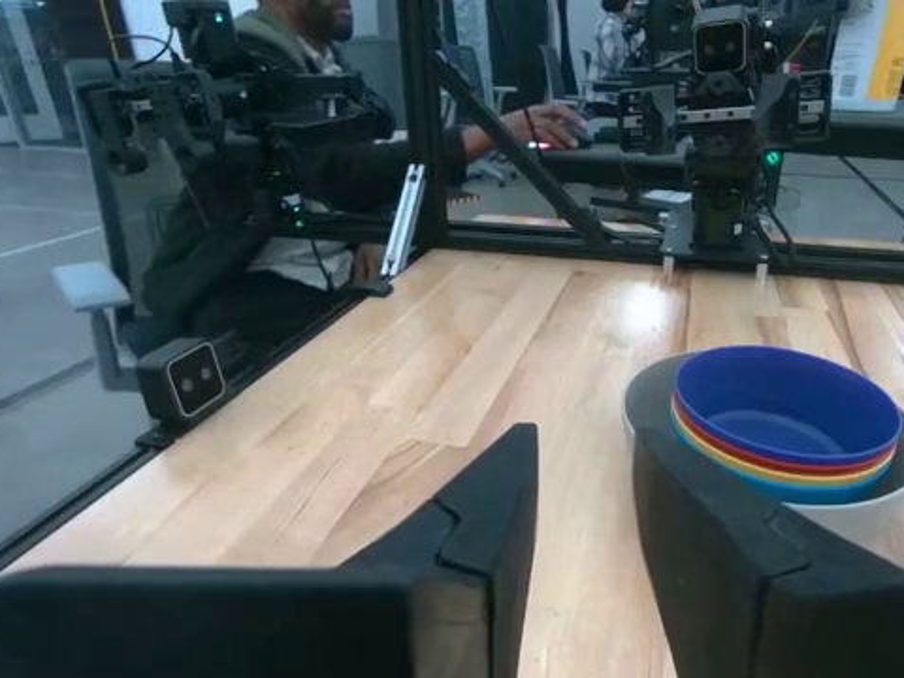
> How far ahead, along the approach direction, is the dark blue bowl at (790, 405) from the gripper fingers?
(a) 522 millimeters
(b) 249 millimeters
b
> what's the side-to-side gap from the fingers to the dark blue bowl at (790, 405)
(a) right by 147 millimeters
(b) left by 147 millimeters
a
